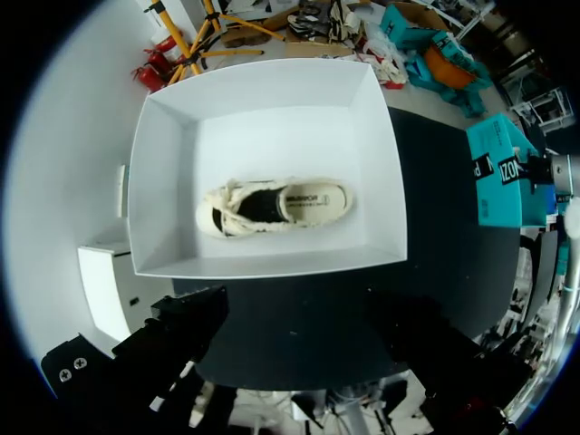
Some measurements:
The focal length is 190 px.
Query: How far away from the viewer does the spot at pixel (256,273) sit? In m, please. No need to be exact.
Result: That's 0.22 m.
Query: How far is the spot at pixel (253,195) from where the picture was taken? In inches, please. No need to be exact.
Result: 11 in, roughly.
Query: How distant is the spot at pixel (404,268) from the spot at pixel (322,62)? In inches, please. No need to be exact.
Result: About 16 in apart.
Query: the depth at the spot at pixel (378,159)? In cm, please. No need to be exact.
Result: 26 cm, roughly.
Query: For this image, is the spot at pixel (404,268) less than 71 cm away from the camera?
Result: yes
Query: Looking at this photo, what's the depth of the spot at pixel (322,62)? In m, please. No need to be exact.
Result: 0.20 m.
